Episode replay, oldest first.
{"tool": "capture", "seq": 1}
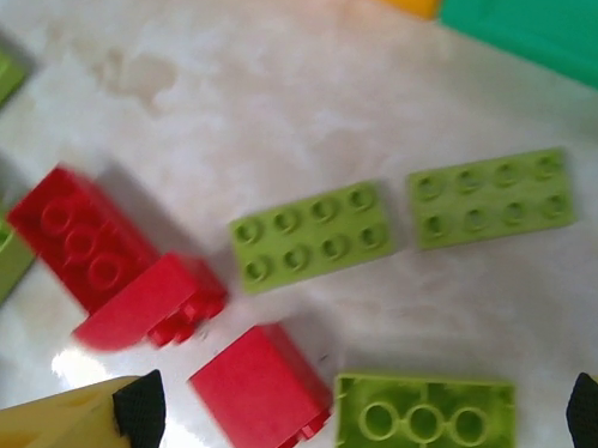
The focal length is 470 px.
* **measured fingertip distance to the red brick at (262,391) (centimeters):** 8.3
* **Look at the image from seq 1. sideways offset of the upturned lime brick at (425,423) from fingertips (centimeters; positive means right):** 2.2
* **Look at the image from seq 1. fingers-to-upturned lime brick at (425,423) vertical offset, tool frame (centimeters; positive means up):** -6.7
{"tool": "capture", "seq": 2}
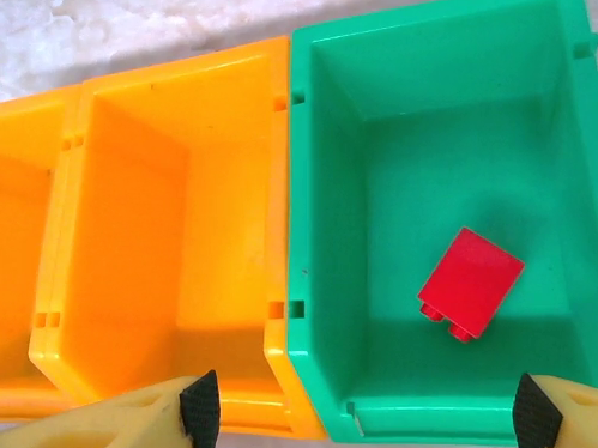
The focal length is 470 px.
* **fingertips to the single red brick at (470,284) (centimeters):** 12.3
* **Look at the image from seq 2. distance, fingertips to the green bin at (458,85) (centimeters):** 18.5
